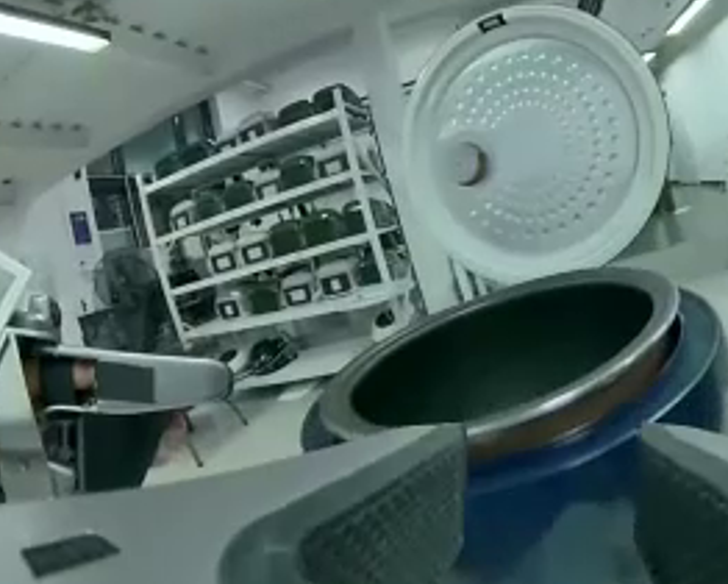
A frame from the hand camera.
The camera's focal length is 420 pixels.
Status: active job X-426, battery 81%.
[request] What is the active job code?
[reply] X-426
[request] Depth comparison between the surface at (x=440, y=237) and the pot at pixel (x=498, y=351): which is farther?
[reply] The surface at (x=440, y=237).
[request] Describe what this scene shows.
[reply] A gripper is close to a blue rice cooker whose lid is raised, showing a dark inner bowl. Behind it, a white shelving unit holds rows of cookers in a bright room. A black fan and part of another gripper-like device are on the left.
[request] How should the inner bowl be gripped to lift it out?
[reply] By its rim, keeping it level.
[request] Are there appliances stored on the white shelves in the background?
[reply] Yes, the shelves hold several rows of them.
